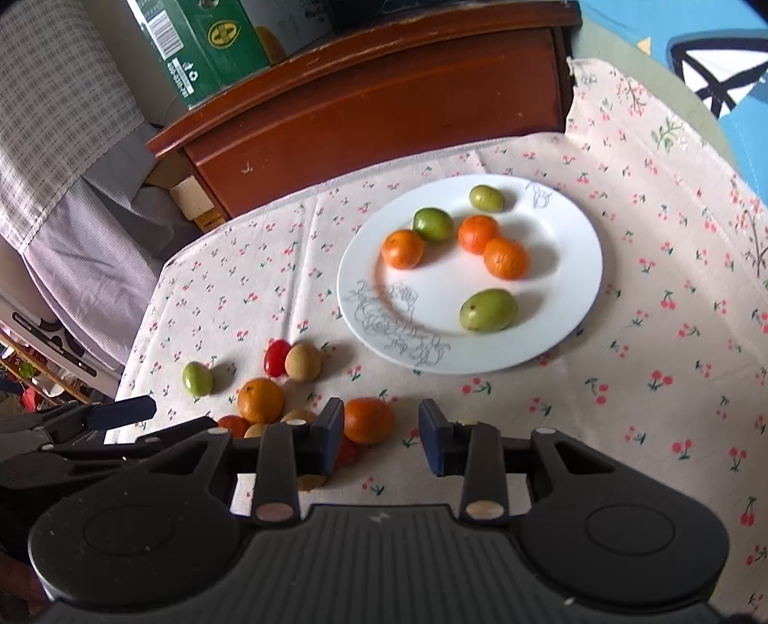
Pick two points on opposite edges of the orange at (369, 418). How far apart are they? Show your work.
Actual size ≈ 2.8 cm
Edge pixels: (369, 397), (369, 445)
Apparent size = 445 − 397 = 48 px
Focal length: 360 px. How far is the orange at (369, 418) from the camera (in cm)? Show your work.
Depth = focal length × actual size ÷ apparent size = 360 × 2.8 ÷ 48 = 21.0 cm
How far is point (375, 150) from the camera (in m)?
0.37
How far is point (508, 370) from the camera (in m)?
0.21
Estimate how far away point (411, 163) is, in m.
0.38
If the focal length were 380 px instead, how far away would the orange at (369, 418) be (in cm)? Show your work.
Depth = focal length × actual size ÷ apparent size = 380 × 2.8 ÷ 48 = 22.2 cm
